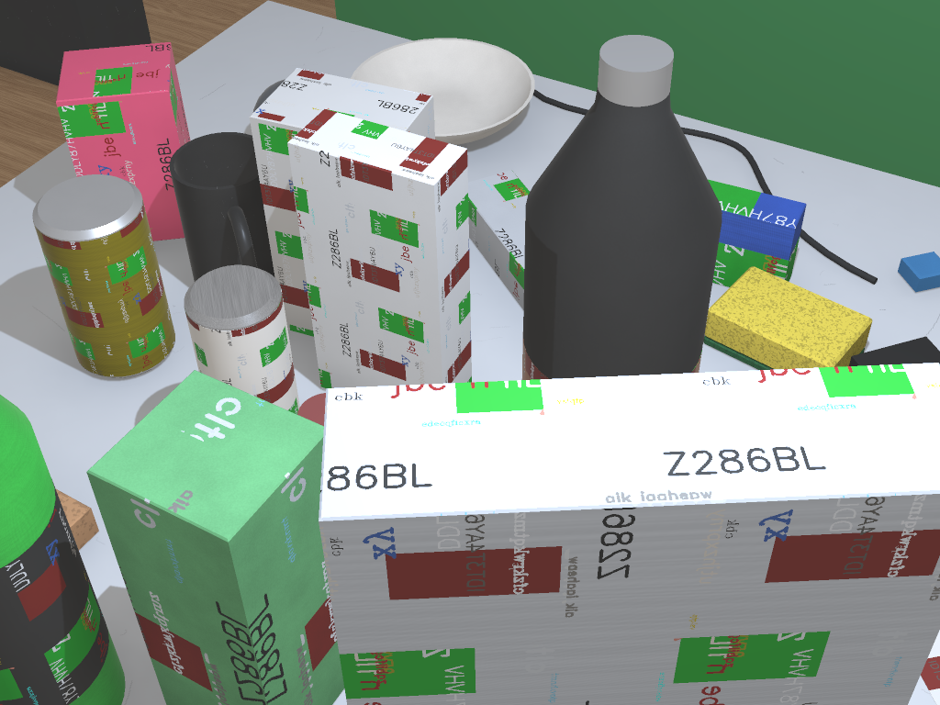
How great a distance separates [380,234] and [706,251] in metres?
0.21

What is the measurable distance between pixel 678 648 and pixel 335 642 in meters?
0.24

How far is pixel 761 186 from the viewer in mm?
956

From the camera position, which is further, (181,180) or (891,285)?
(891,285)

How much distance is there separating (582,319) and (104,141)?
0.45m

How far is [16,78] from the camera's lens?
2379 mm

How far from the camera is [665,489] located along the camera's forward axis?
37.3 centimetres

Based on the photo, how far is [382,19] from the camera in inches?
51.20

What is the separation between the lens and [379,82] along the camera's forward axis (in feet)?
3.44

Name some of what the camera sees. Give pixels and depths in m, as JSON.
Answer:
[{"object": "mug", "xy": [222, 209], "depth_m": 0.806}]

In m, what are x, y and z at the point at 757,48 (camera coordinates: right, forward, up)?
(0.256, 1.100, 0.271)

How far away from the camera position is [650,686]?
43.7 cm

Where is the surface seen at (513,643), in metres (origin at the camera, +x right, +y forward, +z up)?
(0.015, 0.415, -0.098)

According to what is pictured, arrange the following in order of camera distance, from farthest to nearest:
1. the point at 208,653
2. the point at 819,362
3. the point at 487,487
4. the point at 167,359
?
the point at 167,359 > the point at 819,362 > the point at 208,653 > the point at 487,487

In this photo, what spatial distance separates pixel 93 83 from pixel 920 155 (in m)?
0.69

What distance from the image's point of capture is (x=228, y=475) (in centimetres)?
51.0

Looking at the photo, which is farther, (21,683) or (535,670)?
(21,683)

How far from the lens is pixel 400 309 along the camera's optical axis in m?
0.72
